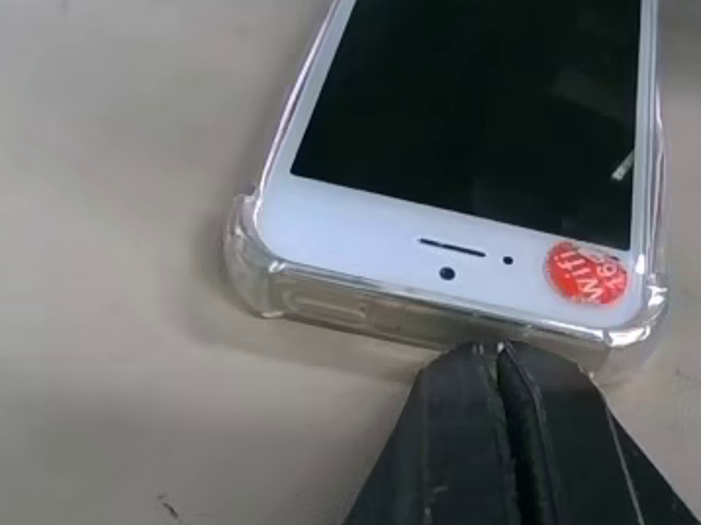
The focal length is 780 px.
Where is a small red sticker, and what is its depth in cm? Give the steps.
Position in the image: (588, 275)
Edge pixels: (548, 262), (625, 291)
Size in pixels = √((625 - 548)² + (291 - 262)²) = 82 px
Actual size ≈ 1.1 cm
Depth = focal length · actual size / size in pixels = 780 · 1.1 / 82 = 10.5 cm
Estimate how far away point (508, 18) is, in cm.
13.5
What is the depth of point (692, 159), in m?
0.13
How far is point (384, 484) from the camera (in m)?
0.07
